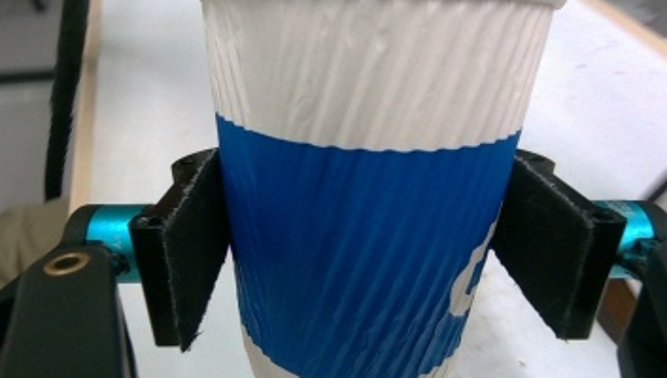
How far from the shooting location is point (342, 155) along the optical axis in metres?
0.064

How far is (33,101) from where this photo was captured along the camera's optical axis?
1.280 meters

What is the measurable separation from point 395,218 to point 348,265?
12mm

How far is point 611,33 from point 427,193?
0.477 m

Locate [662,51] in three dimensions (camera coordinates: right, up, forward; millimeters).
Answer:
(320, 133, 407)

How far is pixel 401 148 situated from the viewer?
0.063 metres

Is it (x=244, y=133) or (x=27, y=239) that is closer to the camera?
(x=244, y=133)

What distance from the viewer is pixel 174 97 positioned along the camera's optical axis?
1.024ft

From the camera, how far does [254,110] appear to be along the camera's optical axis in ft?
0.220

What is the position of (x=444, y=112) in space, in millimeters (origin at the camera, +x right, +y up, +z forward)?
(17, 11, 62)

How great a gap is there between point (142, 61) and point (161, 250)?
1.072 ft

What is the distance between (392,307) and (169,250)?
4.1cm

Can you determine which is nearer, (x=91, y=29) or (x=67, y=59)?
(x=67, y=59)

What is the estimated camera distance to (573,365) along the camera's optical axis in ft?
0.650

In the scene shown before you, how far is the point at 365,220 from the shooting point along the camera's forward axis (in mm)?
67

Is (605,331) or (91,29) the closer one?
(605,331)

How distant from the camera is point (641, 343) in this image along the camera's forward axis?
6.8cm

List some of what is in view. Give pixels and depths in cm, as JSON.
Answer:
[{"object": "cup", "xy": [369, 189], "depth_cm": 6.5}]
